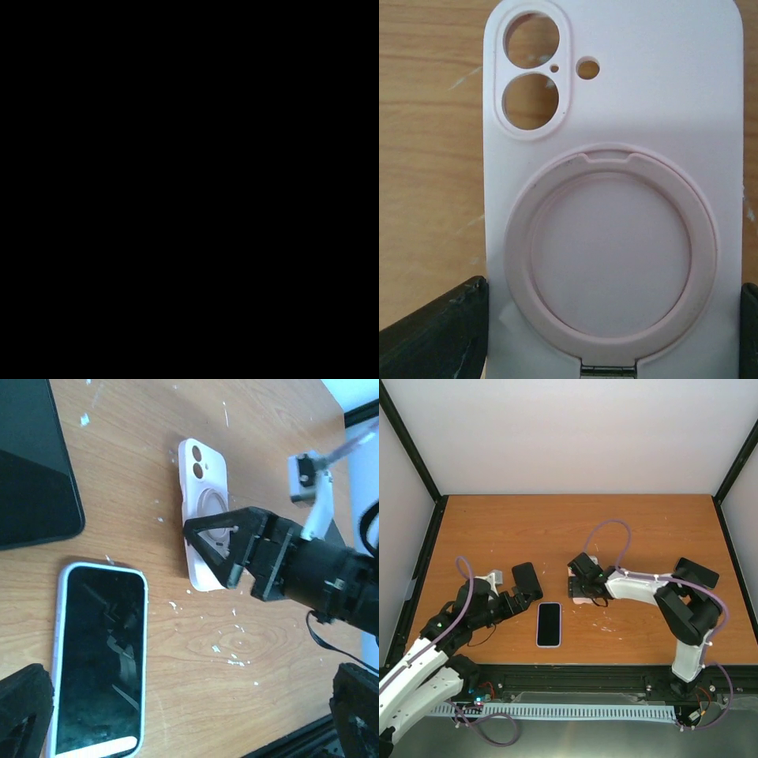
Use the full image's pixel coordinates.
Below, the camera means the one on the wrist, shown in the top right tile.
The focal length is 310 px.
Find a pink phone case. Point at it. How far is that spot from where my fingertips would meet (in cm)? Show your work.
Where the fingertips would meet: at (614, 293), depth ≈ 9.6 cm
Pink phone case: at (617, 118), depth ≈ 8.5 cm
Forward = object depth - fingertip depth = 8.5 - 9.6 = -1.1 cm
Right of the fingertips ≈ 0.1 cm
Down from the fingertips ≈ -5.2 cm
Distance = √(forward² + right² + down²) = √((-1.1)² + 0.1² + (-5.2)²) = 5.3 cm
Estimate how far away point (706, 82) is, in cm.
8.4
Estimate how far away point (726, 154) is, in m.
0.084
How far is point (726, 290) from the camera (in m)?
0.083
